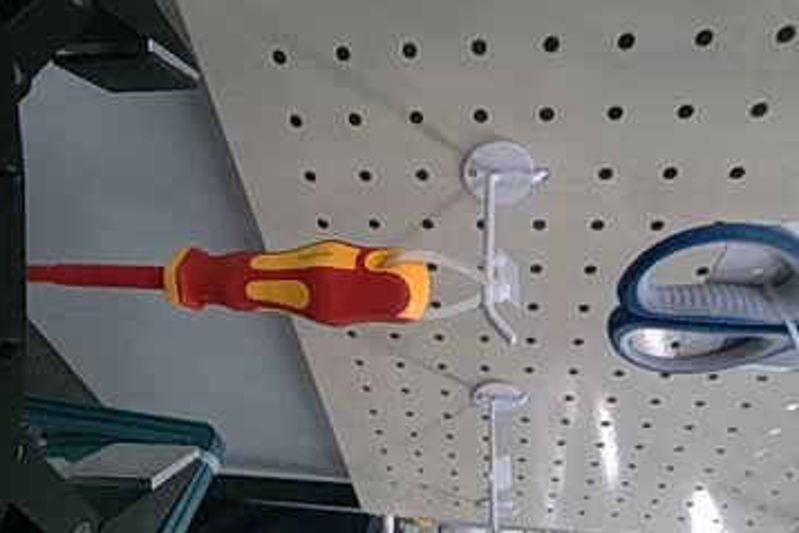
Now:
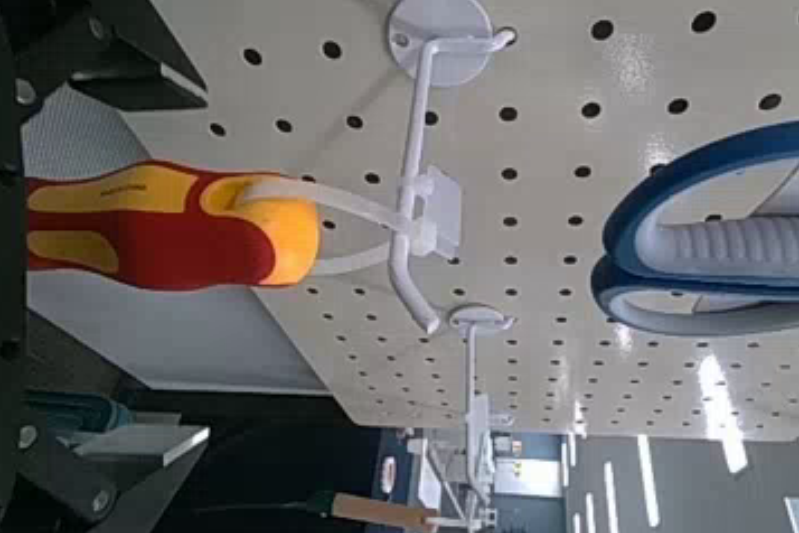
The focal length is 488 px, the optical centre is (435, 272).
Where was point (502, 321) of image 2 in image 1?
[519, 397]
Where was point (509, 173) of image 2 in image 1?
[536, 268]
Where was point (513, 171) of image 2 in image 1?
[539, 266]
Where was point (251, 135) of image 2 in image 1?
[348, 229]
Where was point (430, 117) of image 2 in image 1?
[479, 224]
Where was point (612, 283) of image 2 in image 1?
[623, 322]
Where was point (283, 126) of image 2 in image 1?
[373, 224]
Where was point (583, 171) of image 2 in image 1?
[590, 269]
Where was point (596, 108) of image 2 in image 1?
[601, 224]
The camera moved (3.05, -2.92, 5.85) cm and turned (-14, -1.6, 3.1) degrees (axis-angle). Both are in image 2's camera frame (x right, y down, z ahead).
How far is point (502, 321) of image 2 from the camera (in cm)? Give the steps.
Same point in image 1: (519, 397)
Lens distortion: small
With the camera's turn undone = (519, 397) rotated by (14, 1.6, -3.1) degrees = (534, 271)
Disparity in y = 271 - 321 = -50 px
Pixels from centre = 271 - 272 = -1 px
Depth = (focal length · move down - pixels from centre · move ahead) / disparity = (488 · (-2.92) - (-1) · 5.85) / (-50) = (-1424.96 - (-5.85)) / (-50) = -1419.11 / (-50) = 28.4 cm
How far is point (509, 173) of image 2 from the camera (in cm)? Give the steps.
Same point in image 1: (536, 268)
Lens distortion: small
With the camera's turn undone = (536, 268) rotated by (14, 1.6, -3.1) degrees = (550, 140)
Disparity in x = 550 - 509 = 41 px
Pixels from centre = 550 - 435 = 115 px
Depth = (focal length · move right - pixels from centre · move ahead) / disparity = (488 · 3.05 - 115 · 5.85) / 41 = (1488.4 - 672.75) / 41 = 815.65 / 41 = 19.9 cm
